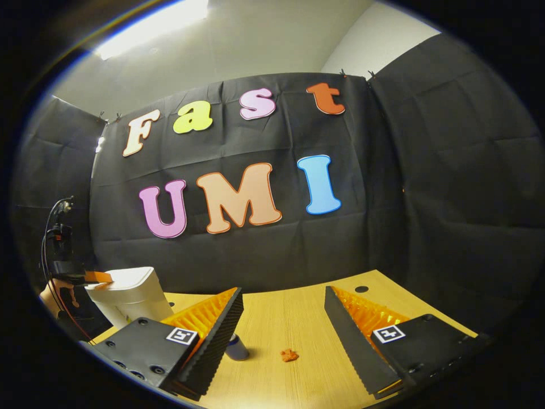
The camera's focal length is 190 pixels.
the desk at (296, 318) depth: 560 mm
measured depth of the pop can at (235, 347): 334 mm
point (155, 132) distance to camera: 834 mm
